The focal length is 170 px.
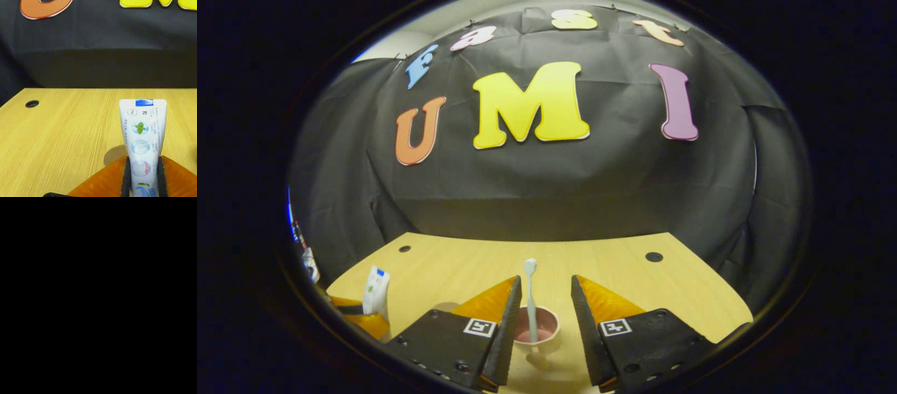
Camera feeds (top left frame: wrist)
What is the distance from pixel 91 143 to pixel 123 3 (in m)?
0.483

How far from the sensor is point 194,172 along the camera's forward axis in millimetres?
229

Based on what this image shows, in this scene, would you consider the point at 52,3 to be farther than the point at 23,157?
Yes

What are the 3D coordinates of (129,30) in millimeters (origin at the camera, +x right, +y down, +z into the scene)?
(90, -252, 486)

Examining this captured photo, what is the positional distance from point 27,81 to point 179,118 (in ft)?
1.989

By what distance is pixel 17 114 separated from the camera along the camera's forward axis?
0.484 metres

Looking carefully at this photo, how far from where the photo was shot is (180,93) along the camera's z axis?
50.9 cm

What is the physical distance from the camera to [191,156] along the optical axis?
0.263m

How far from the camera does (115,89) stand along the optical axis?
58.4cm

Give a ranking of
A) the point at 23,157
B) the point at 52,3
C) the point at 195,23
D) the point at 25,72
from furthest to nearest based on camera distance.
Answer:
the point at 25,72, the point at 52,3, the point at 195,23, the point at 23,157

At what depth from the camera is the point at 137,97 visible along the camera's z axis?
1.692 ft

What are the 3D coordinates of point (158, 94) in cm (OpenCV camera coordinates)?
(20.0, -1.5, 51.9)

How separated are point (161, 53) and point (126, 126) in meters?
0.454

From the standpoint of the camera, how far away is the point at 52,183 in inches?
10.11

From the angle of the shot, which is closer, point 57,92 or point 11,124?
point 11,124

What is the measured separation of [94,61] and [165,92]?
273mm

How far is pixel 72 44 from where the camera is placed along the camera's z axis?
0.542 m

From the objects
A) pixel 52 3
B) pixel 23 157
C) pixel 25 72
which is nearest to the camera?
pixel 23 157

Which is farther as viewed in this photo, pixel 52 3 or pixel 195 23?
pixel 52 3

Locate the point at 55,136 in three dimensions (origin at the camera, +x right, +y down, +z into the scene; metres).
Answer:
(-0.108, 0.101, 0.381)

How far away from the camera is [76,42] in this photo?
1.762 feet

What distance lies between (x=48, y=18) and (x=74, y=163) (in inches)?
21.12

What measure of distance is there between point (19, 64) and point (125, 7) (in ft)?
1.584
